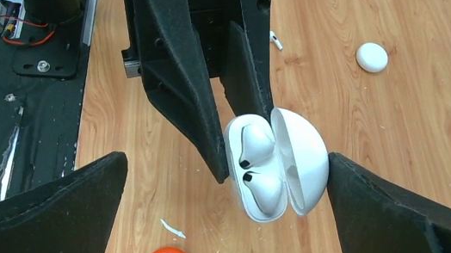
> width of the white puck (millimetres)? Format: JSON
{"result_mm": 49}
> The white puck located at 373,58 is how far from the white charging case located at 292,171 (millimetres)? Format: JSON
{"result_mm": 430}
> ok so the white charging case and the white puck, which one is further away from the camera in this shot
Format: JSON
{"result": "white puck"}
